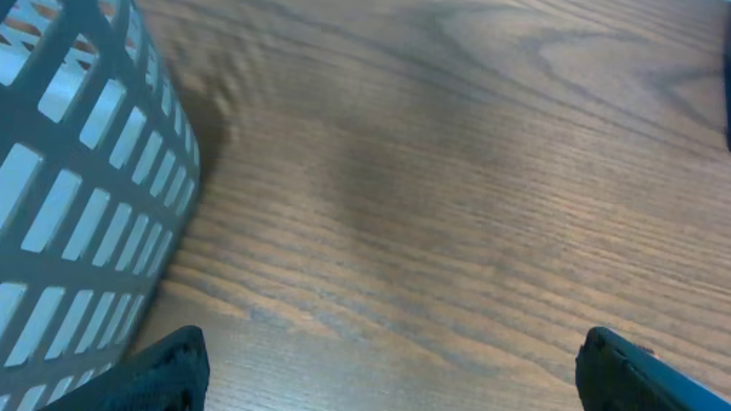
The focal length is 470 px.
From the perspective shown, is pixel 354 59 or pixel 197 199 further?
pixel 354 59

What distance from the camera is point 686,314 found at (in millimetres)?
314

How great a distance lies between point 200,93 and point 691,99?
38.8 cm

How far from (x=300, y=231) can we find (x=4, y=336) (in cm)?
18.5

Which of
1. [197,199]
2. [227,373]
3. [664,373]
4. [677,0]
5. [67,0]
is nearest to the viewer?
[664,373]

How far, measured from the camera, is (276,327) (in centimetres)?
30.4

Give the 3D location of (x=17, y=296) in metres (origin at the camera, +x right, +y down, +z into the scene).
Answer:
(-0.106, 0.028, 0.148)

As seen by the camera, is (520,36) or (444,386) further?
(520,36)

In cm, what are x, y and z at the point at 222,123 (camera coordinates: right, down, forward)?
(-10.3, -5.9, 33.9)

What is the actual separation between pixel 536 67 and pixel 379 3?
0.451ft

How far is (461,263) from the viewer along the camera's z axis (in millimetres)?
318

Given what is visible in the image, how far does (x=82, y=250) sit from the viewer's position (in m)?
0.175

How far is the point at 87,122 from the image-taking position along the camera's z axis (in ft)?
0.537

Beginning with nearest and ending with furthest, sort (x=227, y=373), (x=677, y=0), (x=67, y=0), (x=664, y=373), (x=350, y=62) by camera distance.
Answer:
(x=664, y=373)
(x=67, y=0)
(x=227, y=373)
(x=350, y=62)
(x=677, y=0)

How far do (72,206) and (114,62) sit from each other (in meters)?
0.050

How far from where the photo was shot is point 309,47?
357mm

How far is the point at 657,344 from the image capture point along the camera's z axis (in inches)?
12.12

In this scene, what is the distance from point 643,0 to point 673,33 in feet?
0.127

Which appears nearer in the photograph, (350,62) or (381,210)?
(381,210)

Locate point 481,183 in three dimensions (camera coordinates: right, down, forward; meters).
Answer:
(0.085, -0.016, 0.334)

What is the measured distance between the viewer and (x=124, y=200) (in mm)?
195

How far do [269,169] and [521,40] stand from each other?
226 mm

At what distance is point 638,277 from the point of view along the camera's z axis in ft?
1.048
